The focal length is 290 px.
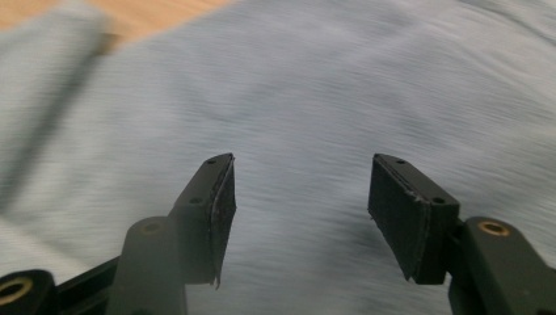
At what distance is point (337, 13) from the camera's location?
0.746ft

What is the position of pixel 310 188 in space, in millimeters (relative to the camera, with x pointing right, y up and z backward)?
(17, -16, -149)

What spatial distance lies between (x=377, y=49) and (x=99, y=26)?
0.243 metres

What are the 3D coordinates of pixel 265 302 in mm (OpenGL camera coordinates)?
(-5, -63, -124)

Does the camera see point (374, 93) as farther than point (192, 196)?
Yes

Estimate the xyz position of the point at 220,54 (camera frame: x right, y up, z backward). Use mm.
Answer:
(-43, 78, -216)

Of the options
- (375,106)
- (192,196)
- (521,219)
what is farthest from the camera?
(375,106)

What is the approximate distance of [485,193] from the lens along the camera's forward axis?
0.456ft

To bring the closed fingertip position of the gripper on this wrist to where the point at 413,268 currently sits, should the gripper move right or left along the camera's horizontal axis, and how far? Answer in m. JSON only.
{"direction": "right", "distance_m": 0.027}

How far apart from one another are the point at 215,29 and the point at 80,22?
0.138 m

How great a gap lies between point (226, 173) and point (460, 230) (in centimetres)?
6.5

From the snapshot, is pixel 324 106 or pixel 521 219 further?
pixel 324 106

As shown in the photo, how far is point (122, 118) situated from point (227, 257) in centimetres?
12.3

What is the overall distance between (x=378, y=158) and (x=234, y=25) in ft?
0.617

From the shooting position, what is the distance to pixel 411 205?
0.247 feet

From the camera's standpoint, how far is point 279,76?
19.6 centimetres

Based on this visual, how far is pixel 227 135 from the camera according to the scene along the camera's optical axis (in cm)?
17.4

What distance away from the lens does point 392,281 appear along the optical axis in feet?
0.403

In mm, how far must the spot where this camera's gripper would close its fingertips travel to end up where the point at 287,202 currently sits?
38

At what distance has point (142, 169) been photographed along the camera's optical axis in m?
0.168

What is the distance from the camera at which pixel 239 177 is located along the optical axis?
0.517 feet

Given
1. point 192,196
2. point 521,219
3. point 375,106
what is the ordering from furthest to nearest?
1. point 375,106
2. point 521,219
3. point 192,196

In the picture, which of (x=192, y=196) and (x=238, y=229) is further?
(x=238, y=229)

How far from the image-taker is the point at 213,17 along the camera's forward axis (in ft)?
0.801

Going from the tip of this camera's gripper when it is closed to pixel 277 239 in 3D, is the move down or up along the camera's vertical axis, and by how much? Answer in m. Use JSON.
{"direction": "down", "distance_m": 0.033}

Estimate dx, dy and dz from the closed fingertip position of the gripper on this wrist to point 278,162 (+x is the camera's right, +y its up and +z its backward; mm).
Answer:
(-8, 4, -47)

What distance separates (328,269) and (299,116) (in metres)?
0.090
